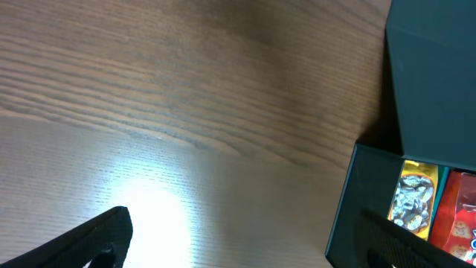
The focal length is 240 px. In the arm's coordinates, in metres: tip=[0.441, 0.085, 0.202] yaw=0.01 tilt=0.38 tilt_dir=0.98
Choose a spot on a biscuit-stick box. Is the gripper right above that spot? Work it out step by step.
Biscuit-stick box: at (454, 231)
Going straight down, the gripper lands at: (201, 138)
Gap right in the image ≈ 0.324 m
Gap up in the image ≈ -0.122 m
Image right, in the arm's axes = (cos(yaw), sin(yaw)) = (cos(0.01), sin(0.01)) = (1.000, 0.010)
Image up, in the arm's axes = (-sin(yaw), cos(yaw)) = (-0.010, 1.000)
Move = gap right * image right + gap up * image up = 0.324 * (1.000, 0.010) + (-0.122) * (-0.010, 1.000) = (0.325, -0.119) m
New position = tip + move = (0.441, 0.085) + (0.325, -0.119) = (0.766, -0.034) m
Length of the move = sqrt(0.325^2 + (-0.119)^2) = 0.346 m
Lined up (within 0.02 m)? 0.346 >= 0.02, so no
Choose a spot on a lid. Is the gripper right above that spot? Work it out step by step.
Lid: at (430, 24)
Going straight down, the gripper lands at: (201, 138)
Gap right in the image ≈ 0.324 m
Gap up in the image ≈ 0.155 m
Image right, in the arm's axes = (cos(yaw), sin(yaw)) = (cos(0.01), sin(0.01)) = (1.000, 0.010)
Image up, in the arm's axes = (-sin(yaw), cos(yaw)) = (-0.010, 1.000)
Move = gap right * image right + gap up * image up = 0.324 * (1.000, 0.010) + 0.155 * (-0.010, 1.000) = (0.322, 0.158) m
New position = tip + move = (0.441, 0.085) + (0.322, 0.158) = (0.763, 0.243) m
Length of the move = sqrt(0.322^2 + 0.158^2) = 0.359 m
Lined up (within 0.02 m)? 0.359 >= 0.02, so no
